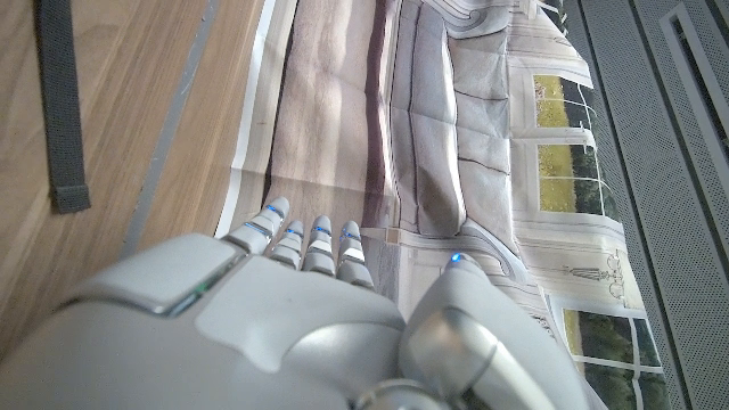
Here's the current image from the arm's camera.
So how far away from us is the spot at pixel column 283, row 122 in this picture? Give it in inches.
17.3

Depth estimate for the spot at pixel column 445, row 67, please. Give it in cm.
65.9

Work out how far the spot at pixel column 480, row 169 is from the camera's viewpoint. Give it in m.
0.584

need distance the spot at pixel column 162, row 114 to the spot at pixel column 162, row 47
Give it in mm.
51

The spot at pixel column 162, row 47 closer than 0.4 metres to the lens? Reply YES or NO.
YES

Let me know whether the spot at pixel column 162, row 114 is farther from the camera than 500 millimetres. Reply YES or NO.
NO

